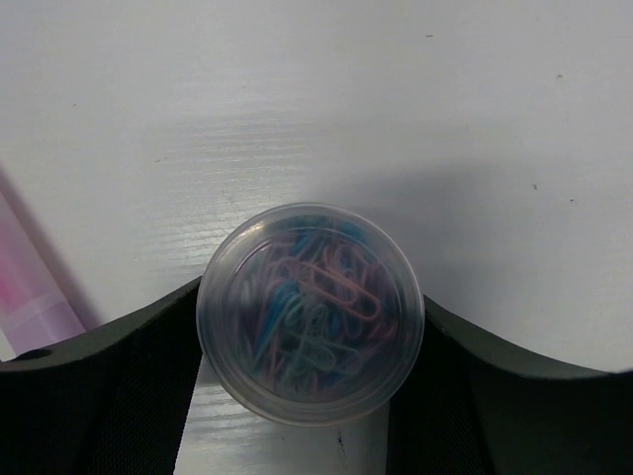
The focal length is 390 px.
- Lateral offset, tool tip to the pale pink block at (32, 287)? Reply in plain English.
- That's 0.098 m left.
